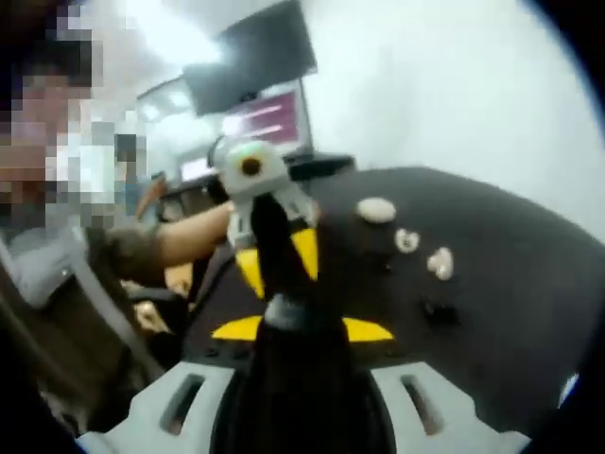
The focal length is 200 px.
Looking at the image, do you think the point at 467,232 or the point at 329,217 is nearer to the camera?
the point at 467,232

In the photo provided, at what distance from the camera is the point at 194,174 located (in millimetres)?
2026

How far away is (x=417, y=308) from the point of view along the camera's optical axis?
13.0 cm

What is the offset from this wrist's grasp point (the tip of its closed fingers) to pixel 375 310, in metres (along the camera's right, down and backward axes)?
(0.046, 0.009, -0.013)

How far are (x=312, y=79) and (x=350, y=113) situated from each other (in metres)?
0.848

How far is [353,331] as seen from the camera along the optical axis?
9.0 centimetres

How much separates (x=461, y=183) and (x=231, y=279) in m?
0.586

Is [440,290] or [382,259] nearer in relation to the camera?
[440,290]

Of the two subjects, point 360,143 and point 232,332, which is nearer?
point 232,332

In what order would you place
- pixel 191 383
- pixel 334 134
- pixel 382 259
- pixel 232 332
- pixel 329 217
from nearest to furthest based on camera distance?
1. pixel 191 383
2. pixel 232 332
3. pixel 382 259
4. pixel 329 217
5. pixel 334 134

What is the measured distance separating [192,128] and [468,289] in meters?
2.897

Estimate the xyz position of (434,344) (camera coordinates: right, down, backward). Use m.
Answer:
(0.088, 0.078, -0.096)

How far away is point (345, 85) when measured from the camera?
105.7 centimetres

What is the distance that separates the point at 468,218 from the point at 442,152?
47.6cm

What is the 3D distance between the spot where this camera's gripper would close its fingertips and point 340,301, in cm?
3.8

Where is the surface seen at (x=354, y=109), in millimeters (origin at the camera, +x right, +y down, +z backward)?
(325, -760, -1091)

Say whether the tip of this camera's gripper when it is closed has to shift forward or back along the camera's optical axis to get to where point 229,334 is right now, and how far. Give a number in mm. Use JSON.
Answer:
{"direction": "back", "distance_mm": 43}

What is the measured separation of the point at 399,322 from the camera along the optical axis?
4.89 inches

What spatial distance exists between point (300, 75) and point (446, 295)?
2.291ft

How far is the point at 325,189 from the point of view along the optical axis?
0.523 metres

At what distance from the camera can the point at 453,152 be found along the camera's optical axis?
20.03 inches

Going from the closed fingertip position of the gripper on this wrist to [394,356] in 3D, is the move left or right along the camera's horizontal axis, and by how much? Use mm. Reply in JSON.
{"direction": "right", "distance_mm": 25}

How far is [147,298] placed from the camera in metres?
0.398

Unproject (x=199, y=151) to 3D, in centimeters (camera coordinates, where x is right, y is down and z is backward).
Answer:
(-134.4, -99.8, -223.6)

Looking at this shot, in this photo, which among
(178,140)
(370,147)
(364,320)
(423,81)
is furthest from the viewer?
(178,140)

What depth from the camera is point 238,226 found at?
20.8cm

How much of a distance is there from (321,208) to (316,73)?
1.556 ft
